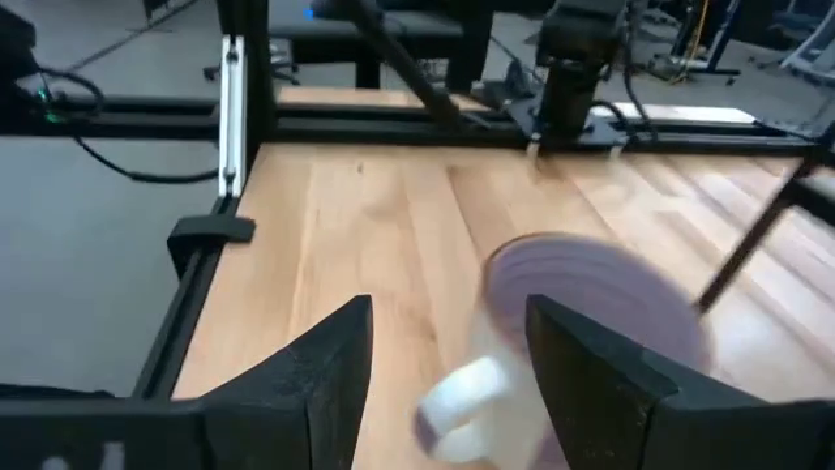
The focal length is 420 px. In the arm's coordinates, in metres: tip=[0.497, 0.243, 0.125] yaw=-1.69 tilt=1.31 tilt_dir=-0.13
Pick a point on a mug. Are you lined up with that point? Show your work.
Mug: pixel (557, 259)
Spot straight below the gripper: (437, 415)
Gap right in the image ≈ 0.056 m
Gap up in the image ≈ 0.072 m
Image right, in the arm's axes = (cos(yaw), sin(yaw)) = (cos(-1.69), sin(-1.69)) = (-0.119, -0.993)
Image up, in the arm's axes = (-sin(yaw), cos(yaw)) = (0.993, -0.119)
Move = gap right × image right + gap up × image up = 0.056 × (-0.119, -0.993) + 0.072 × (0.993, -0.119) = (0.065, -0.064) m
Target = tip + move = (0.497, 0.243) + (0.065, -0.064) = (0.562, 0.179) m
Distance to move = √(0.065² + (-0.064)²) = 0.091 m
Lined up (within 0.02 m)? 0.091 ≥ 0.02, so no
